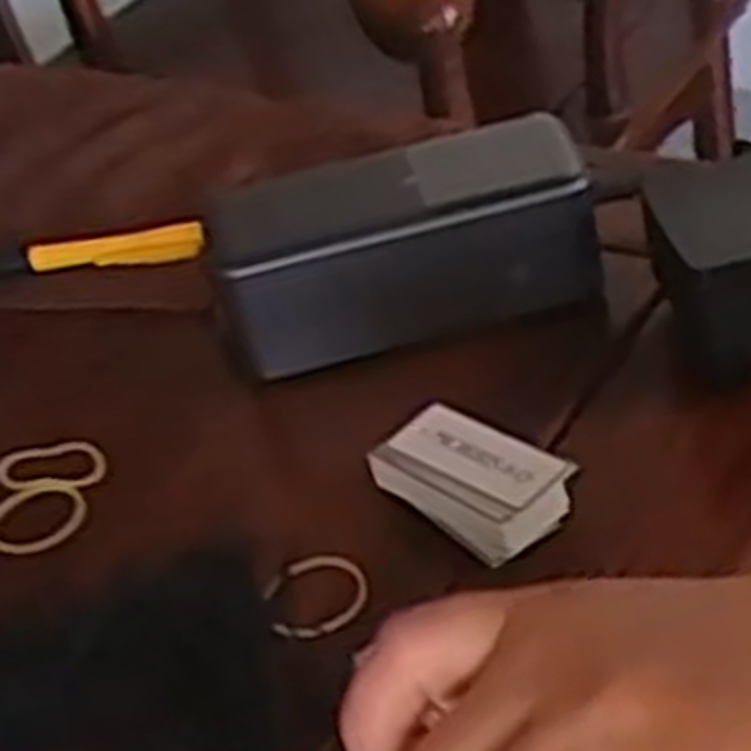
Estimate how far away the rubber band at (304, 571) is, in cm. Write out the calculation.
Edges: (264, 597), (369, 597)
Actual span ≈ 3.0 cm
Apparent span = 369 - 264 = 105 px
Focal length ≈ 1560 px
Distance = focal length · actual span / apparent span = 1560 · 3.0 / 105 = 44.6 cm
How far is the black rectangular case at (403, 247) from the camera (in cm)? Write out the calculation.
Edges: (217, 294), (591, 197)
Actual span ≈ 13.2 cm
Apparent span = √((591 - 217)² + (294 - 197)²) = 386 px
Distance = focal length · actual span / apparent span = 1560 · 13.2 / 386 = 53.3 cm
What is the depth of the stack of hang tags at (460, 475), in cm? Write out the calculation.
Edges: (404, 424), (553, 532)
Actual span ≈ 5.5 cm
Apparent span = √((553 - 404)² + (532 - 424)²) = 184 px
Distance = focal length · actual span / apparent span = 1560 · 5.5 / 184 = 46.6 cm
